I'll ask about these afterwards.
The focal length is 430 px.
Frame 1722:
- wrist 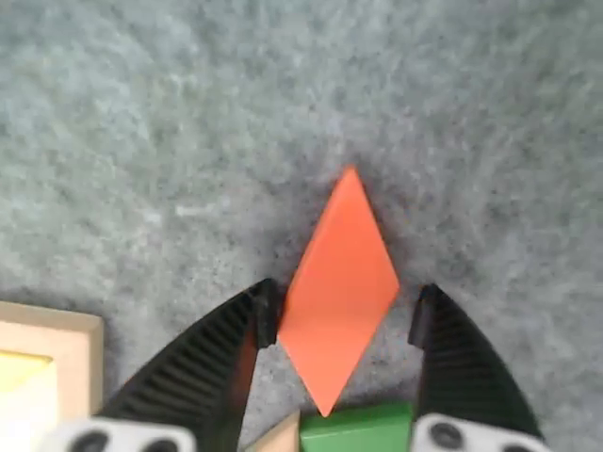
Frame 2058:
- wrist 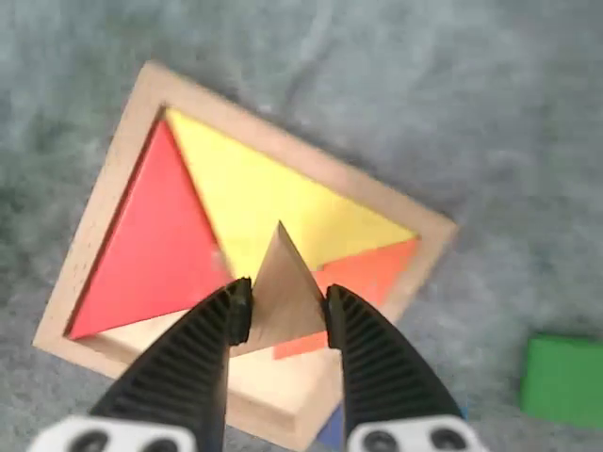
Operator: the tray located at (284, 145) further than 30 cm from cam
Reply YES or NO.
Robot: NO
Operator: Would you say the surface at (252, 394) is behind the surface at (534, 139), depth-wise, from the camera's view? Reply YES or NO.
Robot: YES
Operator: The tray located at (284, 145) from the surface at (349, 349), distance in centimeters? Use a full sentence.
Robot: Measured in 3D, the distance from the tray located at (284, 145) to the surface at (349, 349) is 7.6 cm.
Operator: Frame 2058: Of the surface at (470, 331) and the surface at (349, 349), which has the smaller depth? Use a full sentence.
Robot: Of the two, the surface at (470, 331) and the surface at (349, 349), the one nearest the camera is the surface at (349, 349).
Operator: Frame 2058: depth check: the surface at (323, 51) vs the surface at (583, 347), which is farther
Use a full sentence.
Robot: Of the pair the surface at (323, 51) and the surface at (583, 347), the one farther out is the surface at (583, 347).
